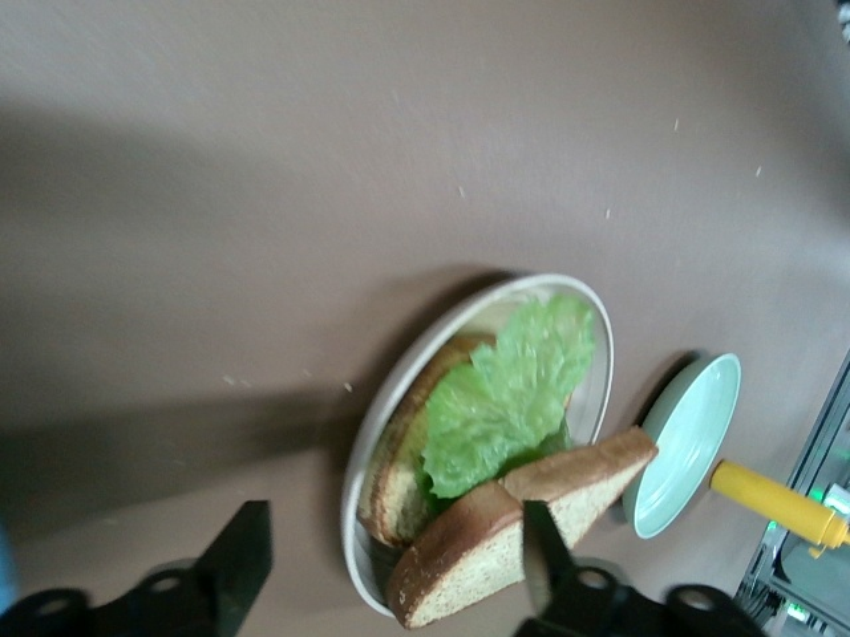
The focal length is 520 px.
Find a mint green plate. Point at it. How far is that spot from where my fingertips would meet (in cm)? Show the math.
Where the fingertips would meet: at (396, 519), depth: about 16.4 cm
Mint green plate: at (688, 418), depth: about 54.0 cm
Forward = object depth - fingertip depth = 54.0 - 16.4 = 37.6 cm
Right of the fingertips: about 28.4 cm
Down from the fingertips: about 3.7 cm
Distance = sqrt(forward^2 + right^2 + down^2) = sqrt(37.6^2 + 28.4^2 + 3.7^2) = 47.3 cm
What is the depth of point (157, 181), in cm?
15.0
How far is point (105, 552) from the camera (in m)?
0.18
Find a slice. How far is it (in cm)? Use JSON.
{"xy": [465, 558], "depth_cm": 22.0}
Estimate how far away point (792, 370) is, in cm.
85.2
